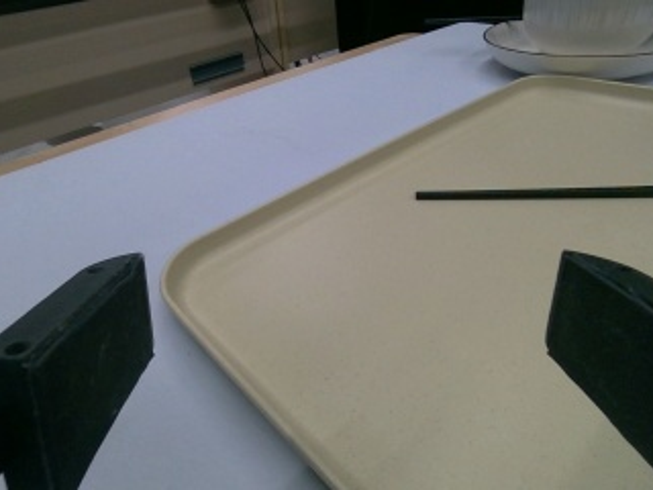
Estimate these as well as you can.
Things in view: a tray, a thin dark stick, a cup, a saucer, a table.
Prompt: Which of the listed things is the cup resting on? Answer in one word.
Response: Saucer

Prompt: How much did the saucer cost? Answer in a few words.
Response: Can't tell from the photo.

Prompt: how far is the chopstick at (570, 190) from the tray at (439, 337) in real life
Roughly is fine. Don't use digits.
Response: Thirteen centimetres.

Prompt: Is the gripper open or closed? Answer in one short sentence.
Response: The gripper is open.

